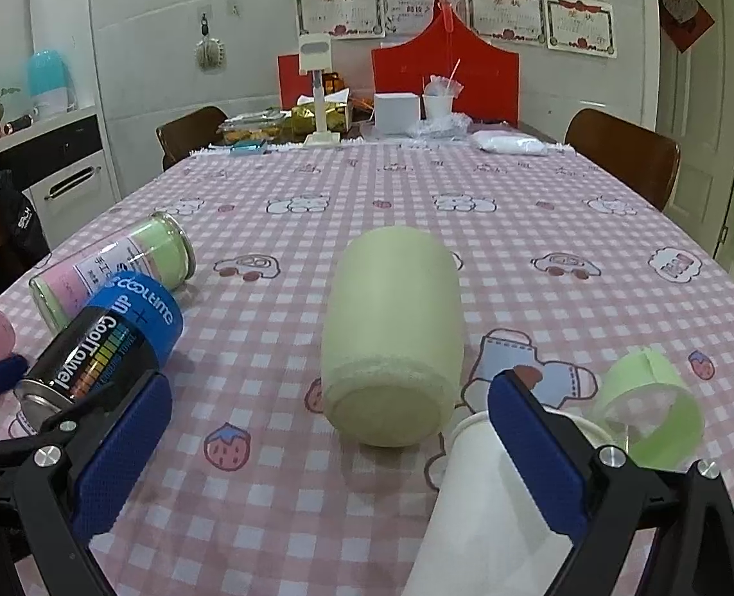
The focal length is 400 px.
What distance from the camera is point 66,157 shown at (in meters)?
1.05

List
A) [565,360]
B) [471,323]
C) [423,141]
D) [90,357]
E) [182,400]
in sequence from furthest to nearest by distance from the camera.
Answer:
[423,141]
[471,323]
[565,360]
[182,400]
[90,357]

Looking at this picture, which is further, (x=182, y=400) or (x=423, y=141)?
(x=423, y=141)

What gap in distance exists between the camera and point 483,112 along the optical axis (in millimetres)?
994

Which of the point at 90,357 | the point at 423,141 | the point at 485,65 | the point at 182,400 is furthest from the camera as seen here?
the point at 485,65

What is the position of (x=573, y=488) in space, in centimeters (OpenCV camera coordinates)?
(4.5, 4.2, 7.1)

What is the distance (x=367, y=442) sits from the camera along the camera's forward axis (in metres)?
0.19

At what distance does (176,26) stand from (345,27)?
600mm

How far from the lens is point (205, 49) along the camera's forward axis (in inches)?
42.27

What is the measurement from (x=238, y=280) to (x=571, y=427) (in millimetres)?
304

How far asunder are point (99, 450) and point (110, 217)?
53.6cm

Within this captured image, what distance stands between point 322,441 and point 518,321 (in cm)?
16.8

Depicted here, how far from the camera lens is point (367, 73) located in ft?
3.69

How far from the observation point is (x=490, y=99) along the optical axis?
0.97m

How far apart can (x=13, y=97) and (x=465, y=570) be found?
1731 mm

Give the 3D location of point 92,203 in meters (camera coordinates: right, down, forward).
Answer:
(-1.043, -0.345, 1.223)

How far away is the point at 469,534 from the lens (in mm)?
107

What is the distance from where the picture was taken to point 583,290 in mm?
310

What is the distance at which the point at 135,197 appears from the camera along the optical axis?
540 millimetres

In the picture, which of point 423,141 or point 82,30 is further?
point 82,30

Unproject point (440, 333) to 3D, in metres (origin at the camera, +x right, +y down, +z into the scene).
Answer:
(0.034, 0.016, 0.181)

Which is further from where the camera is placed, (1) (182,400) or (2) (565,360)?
(2) (565,360)

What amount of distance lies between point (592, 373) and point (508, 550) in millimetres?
172
